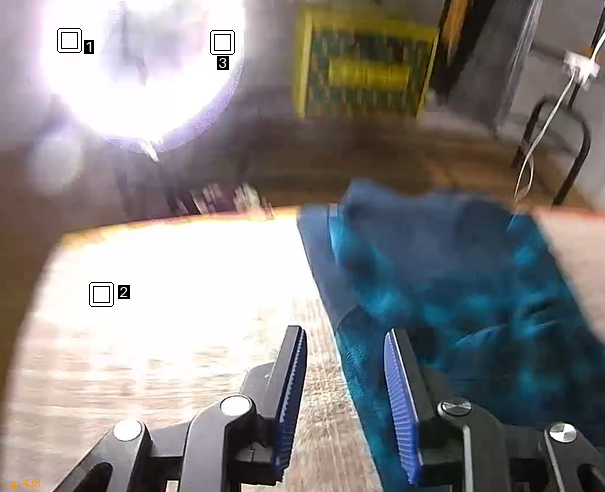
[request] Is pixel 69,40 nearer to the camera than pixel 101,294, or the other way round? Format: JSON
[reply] {"result": "pixel 69,40"}
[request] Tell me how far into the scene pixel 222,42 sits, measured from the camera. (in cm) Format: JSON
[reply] {"result_cm": 40.2}
